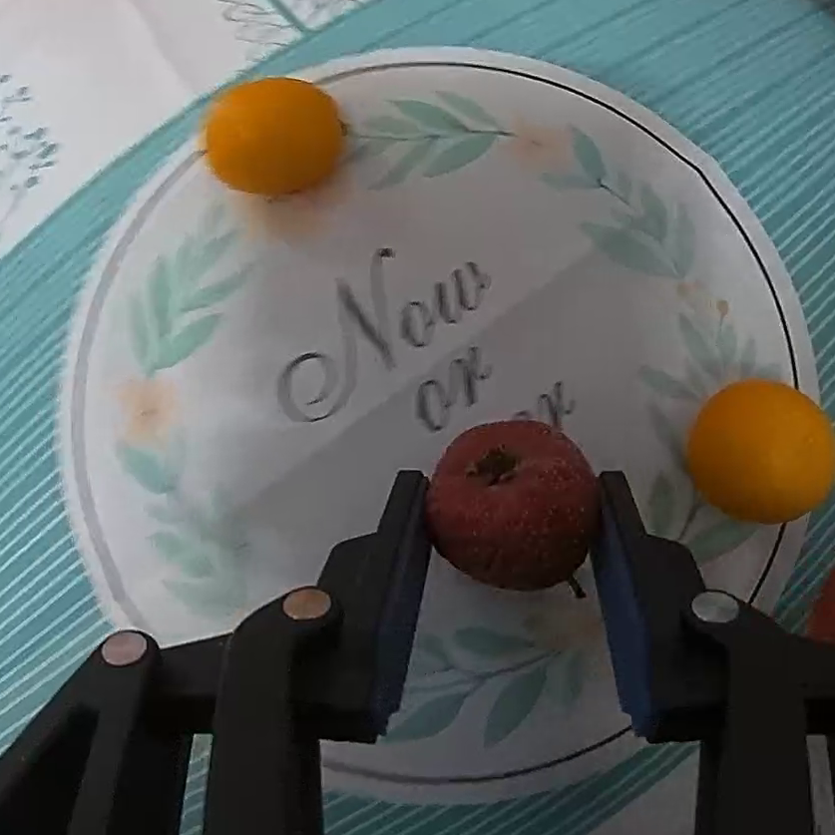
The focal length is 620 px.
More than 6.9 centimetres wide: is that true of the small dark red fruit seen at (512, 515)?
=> No
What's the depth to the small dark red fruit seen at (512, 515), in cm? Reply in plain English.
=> Close to 10.1 centimetres.
